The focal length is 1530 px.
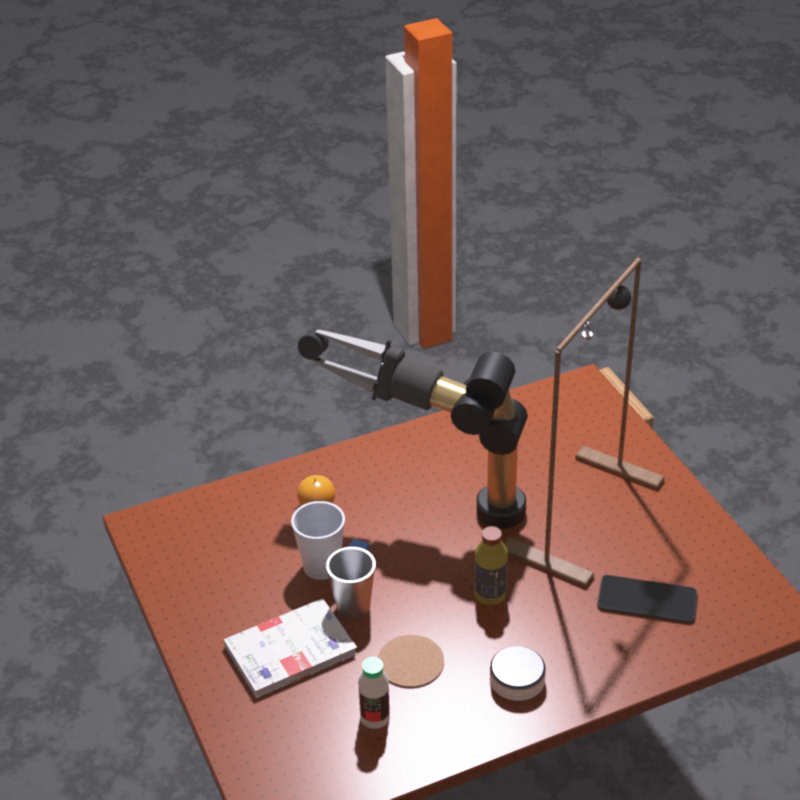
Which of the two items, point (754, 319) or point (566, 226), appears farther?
point (566, 226)

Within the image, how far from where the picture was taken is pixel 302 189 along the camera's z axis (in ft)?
16.078

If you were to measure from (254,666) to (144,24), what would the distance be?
4001mm

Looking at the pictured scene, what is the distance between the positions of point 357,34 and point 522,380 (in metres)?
2.127

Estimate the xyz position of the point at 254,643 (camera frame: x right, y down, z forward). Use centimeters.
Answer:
(-22.9, 38.2, 240.0)

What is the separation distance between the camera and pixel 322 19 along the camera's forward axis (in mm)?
5833

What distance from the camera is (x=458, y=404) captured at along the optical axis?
2.432 m

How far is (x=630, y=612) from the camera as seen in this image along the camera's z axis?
2.448 m

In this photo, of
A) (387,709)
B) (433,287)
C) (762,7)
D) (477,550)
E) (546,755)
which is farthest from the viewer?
(762,7)

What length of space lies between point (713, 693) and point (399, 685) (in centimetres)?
117.6

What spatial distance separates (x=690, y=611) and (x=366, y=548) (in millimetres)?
540

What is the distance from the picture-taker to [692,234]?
465.4 centimetres

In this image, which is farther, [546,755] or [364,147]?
[364,147]

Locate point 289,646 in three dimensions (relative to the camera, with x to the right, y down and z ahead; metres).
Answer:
(-0.173, 0.386, 2.393)

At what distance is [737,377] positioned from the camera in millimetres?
4119

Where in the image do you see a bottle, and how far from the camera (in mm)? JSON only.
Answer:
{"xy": [490, 568], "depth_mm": 2422}

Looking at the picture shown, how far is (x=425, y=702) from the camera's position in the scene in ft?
7.627

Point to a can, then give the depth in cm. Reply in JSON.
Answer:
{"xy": [517, 674], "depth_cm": 231.9}

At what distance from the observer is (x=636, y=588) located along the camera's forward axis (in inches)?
97.84
